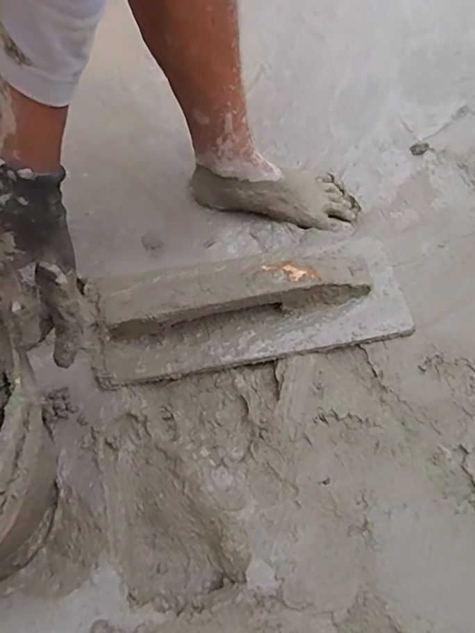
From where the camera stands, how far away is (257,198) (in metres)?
0.717

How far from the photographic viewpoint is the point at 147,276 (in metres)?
0.705

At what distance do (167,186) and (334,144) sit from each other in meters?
0.282

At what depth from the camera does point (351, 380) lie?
0.658 meters

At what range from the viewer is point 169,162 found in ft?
2.642

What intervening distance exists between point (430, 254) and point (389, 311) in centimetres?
13.3

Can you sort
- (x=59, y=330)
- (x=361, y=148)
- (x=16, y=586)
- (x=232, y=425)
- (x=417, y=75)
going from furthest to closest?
(x=417, y=75), (x=361, y=148), (x=232, y=425), (x=16, y=586), (x=59, y=330)

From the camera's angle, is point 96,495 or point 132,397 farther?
point 132,397

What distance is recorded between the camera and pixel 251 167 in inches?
27.12

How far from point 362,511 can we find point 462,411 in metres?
0.187

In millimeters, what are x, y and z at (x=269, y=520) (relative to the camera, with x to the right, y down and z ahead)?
(36, 232, 568)

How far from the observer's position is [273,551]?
1.806 ft

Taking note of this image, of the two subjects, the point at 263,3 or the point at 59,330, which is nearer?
the point at 59,330

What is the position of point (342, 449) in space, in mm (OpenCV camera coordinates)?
(129, 163, 611)

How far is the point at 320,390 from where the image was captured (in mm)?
644

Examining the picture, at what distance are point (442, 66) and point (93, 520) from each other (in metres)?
0.961

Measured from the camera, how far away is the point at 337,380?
0.654 meters

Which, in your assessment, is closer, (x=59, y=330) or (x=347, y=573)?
(x=59, y=330)

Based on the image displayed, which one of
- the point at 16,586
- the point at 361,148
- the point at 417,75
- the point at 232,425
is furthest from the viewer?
the point at 417,75

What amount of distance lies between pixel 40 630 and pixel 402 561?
1.284 feet

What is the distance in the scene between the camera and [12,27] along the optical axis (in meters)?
0.319

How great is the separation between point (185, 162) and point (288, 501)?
0.525 metres

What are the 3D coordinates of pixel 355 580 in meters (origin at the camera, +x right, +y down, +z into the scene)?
(0.129, 0.290, 0.549)
